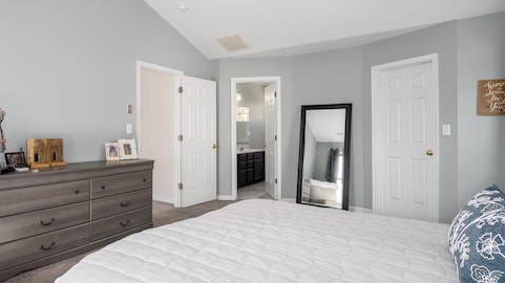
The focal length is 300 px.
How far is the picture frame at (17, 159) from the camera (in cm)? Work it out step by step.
Endpoints: (5, 159), (26, 159)
Real size ≈ 18.9 cm
Size in pixels = 26 - 5 = 21 px
Depth = focal length × real size / size in pixels = 300 × 18.9 / 21 = 270.0 cm
